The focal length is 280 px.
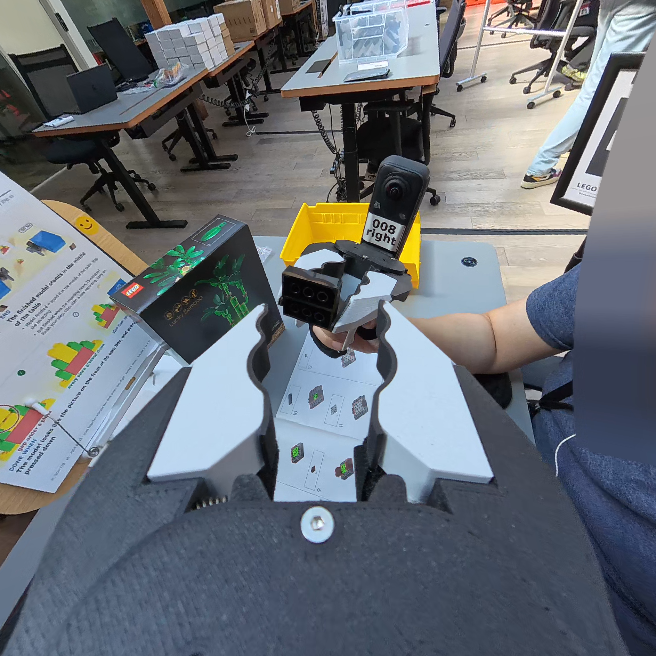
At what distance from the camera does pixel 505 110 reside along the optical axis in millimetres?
2907

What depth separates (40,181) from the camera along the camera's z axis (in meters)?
3.37

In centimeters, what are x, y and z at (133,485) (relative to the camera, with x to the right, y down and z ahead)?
(-4.2, 3.4, 6.0)

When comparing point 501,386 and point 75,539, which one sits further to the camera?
point 501,386

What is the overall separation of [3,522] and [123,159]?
3.86 meters

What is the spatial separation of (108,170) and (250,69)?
2.11 m

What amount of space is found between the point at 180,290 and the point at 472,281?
58.4cm

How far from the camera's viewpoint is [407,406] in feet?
0.25

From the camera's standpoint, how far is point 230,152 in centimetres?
320.2

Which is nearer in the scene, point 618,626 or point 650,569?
point 650,569

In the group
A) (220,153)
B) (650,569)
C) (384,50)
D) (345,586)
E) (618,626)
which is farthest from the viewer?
(220,153)

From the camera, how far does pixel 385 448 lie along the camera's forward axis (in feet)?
0.23

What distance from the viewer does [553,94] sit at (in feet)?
9.38

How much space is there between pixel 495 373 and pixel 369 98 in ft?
4.92

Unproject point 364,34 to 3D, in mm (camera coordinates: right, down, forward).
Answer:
(189, -1501, 1448)

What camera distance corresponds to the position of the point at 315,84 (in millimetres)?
1384

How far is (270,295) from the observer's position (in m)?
0.52

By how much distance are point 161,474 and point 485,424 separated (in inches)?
3.10

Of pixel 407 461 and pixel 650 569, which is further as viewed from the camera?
pixel 650 569

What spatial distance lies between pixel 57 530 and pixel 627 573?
479 mm

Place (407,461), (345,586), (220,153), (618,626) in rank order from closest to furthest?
(345,586) < (407,461) < (618,626) < (220,153)

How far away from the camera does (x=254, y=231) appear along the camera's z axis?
218.7 centimetres

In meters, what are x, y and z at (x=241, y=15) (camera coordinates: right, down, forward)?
(-0.905, -3.259, 2.953)
